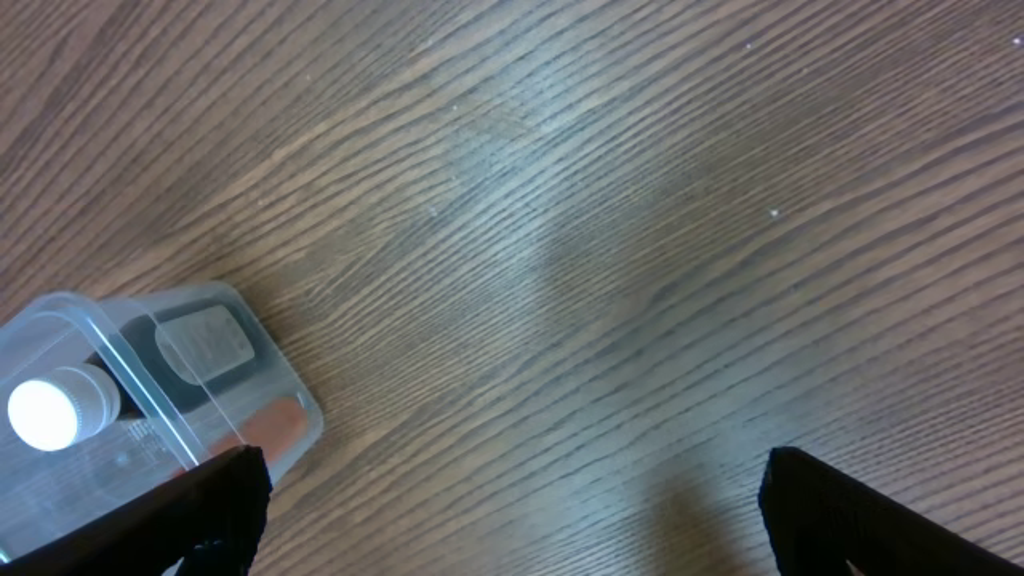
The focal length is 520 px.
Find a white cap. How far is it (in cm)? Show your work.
Position in the image: (66, 402)
Edges: (50, 371), (79, 440)
Span in the image = √((79 − 50)² + (440 − 371)²) = 75 px
Physical span ≈ 2.9 cm
Distance = focal length × physical span ÷ span in the image = 520 × 2.9 ÷ 75 = 20.1 cm
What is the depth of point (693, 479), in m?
0.283
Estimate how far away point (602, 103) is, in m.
0.252
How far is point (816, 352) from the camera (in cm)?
25.9
